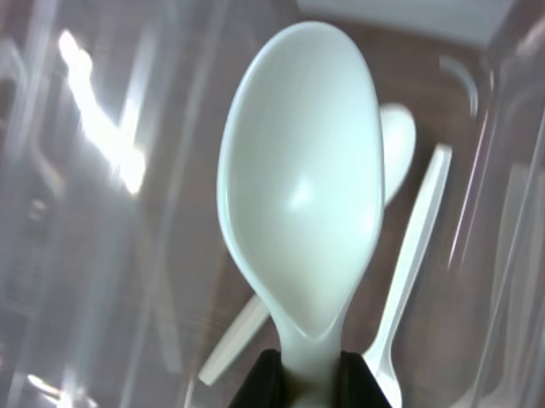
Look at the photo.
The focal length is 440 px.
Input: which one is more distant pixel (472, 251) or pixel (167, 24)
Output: Pixel (167, 24)
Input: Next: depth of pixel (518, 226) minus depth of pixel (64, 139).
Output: Around -1.9 inches
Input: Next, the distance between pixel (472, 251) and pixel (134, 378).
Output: Around 7.5 inches
